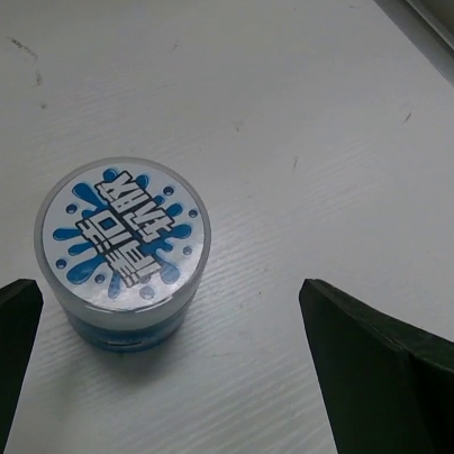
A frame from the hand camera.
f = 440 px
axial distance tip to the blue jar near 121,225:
0.9 in
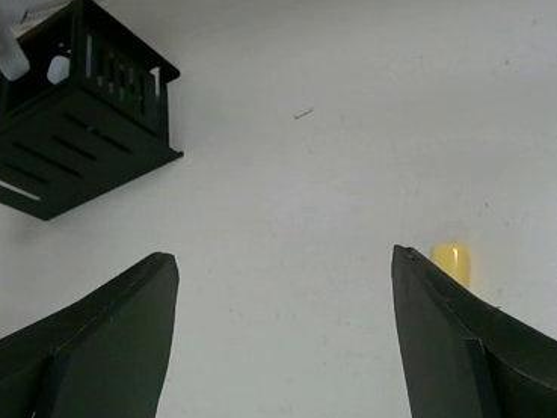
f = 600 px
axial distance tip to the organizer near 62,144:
11.2 in
